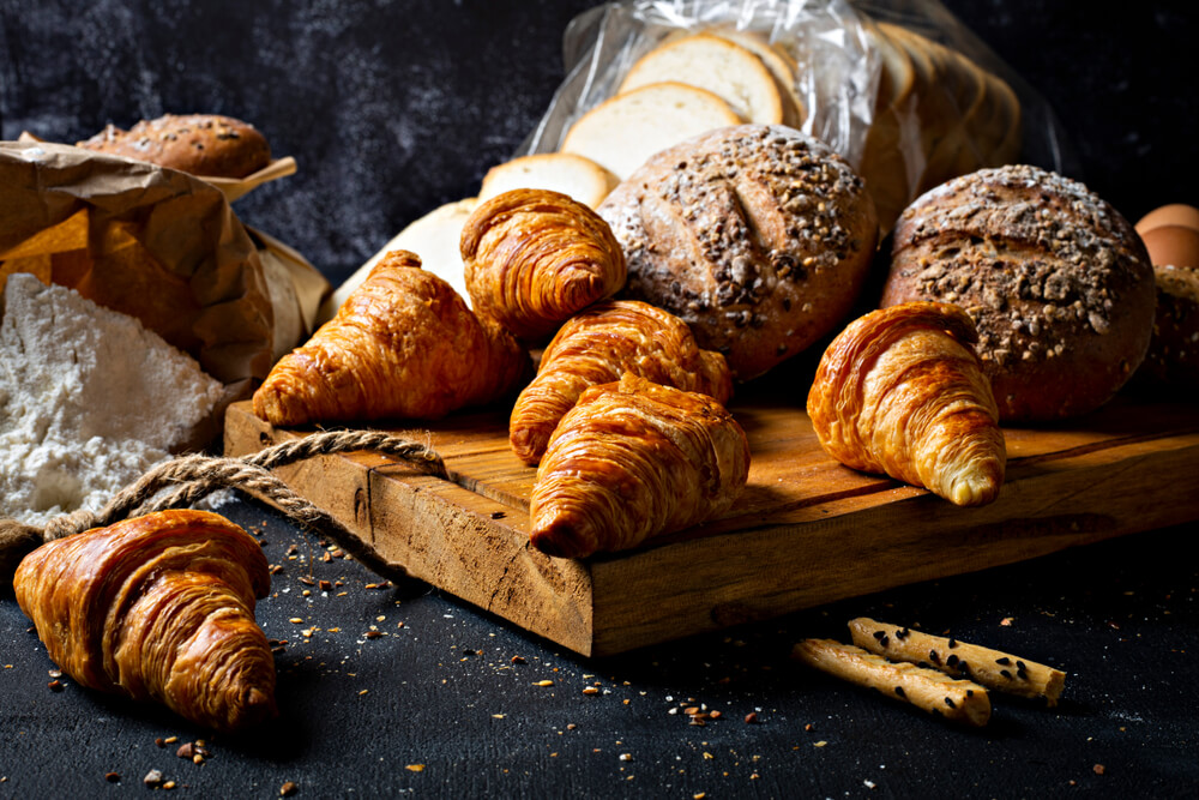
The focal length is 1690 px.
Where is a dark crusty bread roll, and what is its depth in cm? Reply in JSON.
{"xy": [746, 240], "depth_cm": 73.6}
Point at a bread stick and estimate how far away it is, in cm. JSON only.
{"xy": [959, 660], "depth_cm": 57.0}
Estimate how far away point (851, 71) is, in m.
0.978
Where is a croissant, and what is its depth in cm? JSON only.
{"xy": [393, 355], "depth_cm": 71.0}
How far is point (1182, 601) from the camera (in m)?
0.630
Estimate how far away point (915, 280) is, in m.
0.734
